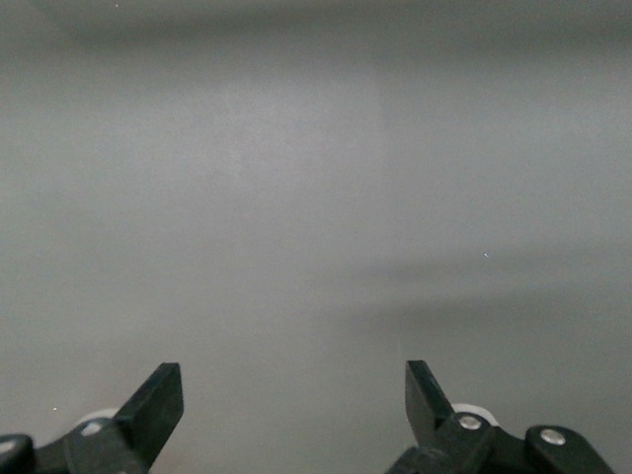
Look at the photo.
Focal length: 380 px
- From this vantage point, how far off is pixel x=321, y=325?
- 22.8 inches
- From this vantage point, how far off is pixel x=140, y=260?
- 22.6 inches
- From this vantage point, how far off is pixel x=258, y=224?
- 22.0 inches
- From this vantage point, how far off is pixel x=205, y=415?
- 23.9 inches
- From this vantage point, how far off is pixel x=118, y=168?
- 21.9 inches
- From this vantage point, how far off is pixel x=270, y=118?
- 21.1 inches
- what is distance between pixel x=321, y=325 and pixel x=140, y=260
- 11.4 inches
